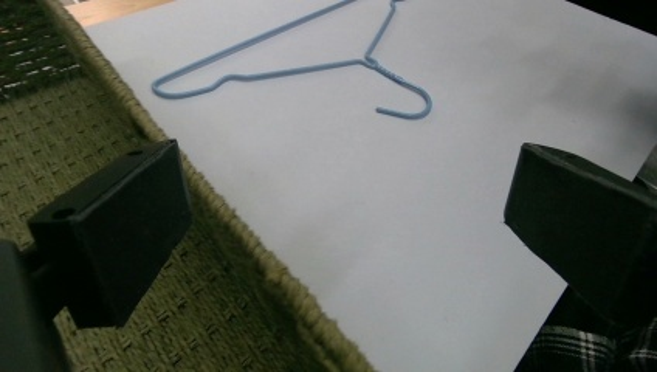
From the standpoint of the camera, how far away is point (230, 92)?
1.060ft

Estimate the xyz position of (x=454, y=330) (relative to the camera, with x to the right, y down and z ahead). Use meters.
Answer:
(0.080, 0.091, 0.212)

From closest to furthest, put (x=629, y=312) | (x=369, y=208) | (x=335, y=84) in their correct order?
(x=629, y=312) < (x=369, y=208) < (x=335, y=84)

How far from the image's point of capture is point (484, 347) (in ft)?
0.679

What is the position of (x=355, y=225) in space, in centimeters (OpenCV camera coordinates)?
(2.0, 2.9, 25.0)

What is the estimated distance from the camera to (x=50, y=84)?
0.303 m

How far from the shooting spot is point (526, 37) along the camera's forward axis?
0.434m

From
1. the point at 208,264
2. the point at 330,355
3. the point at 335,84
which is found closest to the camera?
the point at 330,355

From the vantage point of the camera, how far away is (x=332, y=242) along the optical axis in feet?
0.788

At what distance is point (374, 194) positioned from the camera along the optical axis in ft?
0.881

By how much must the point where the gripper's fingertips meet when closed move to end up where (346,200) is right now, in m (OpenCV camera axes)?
(0.009, 0.016, 0.154)

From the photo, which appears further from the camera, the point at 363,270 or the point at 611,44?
the point at 611,44

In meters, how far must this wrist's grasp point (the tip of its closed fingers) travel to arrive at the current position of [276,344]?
0.133

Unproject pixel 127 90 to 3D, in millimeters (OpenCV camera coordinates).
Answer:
(-89, -43, 149)

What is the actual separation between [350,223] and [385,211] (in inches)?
1.16

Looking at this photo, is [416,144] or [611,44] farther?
[611,44]

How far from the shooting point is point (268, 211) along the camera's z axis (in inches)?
9.84

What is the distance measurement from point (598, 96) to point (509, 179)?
0.192m

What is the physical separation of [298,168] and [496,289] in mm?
171

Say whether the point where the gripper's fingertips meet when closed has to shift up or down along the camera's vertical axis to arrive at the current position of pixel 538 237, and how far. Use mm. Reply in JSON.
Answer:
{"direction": "down", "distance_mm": 18}

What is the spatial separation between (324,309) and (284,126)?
0.164 meters

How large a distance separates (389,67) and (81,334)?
0.350 m

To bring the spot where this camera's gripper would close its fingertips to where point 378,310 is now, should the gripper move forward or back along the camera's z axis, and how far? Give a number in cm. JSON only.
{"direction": "forward", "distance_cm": 10.7}

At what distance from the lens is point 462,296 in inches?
8.87

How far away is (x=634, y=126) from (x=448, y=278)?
29.3 cm

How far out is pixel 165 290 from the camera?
0.676 feet

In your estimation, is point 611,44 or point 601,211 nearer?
point 601,211
